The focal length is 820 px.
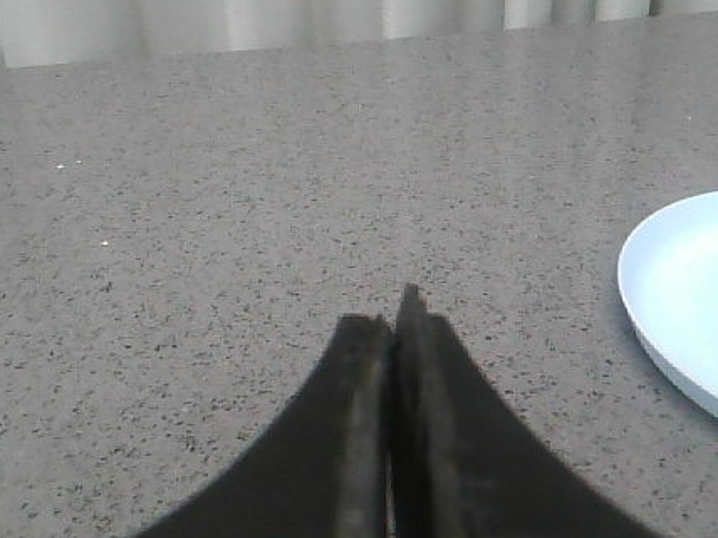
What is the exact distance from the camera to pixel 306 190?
0.49 meters

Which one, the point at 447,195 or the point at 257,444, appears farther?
the point at 447,195

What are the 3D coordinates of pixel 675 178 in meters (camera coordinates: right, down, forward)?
(0.188, -0.053, 0.479)

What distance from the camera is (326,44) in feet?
2.32

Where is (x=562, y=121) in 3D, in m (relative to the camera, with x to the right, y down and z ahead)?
(0.138, -0.100, 0.546)

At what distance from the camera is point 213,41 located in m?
0.69

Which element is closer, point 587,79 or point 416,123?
point 416,123

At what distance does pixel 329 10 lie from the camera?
0.70 m

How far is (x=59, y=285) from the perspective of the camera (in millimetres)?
425

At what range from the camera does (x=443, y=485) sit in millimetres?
79

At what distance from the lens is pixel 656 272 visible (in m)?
0.40

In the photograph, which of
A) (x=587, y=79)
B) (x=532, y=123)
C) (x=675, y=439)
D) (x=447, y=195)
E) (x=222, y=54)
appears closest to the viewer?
(x=675, y=439)

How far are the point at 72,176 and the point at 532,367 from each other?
31.5 centimetres

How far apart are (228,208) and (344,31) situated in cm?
29.6

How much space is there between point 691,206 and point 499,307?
0.398 ft

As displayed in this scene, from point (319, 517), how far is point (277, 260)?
364mm

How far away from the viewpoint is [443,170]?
0.50 meters

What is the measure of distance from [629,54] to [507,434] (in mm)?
614

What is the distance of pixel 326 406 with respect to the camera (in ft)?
0.30

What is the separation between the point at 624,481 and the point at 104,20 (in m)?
0.56

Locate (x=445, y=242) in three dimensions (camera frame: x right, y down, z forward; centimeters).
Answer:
(4.6, -1.4, 43.8)

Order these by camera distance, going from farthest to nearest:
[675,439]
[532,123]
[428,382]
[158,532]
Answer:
[532,123]
[675,439]
[428,382]
[158,532]

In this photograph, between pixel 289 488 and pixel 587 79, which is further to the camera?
pixel 587 79
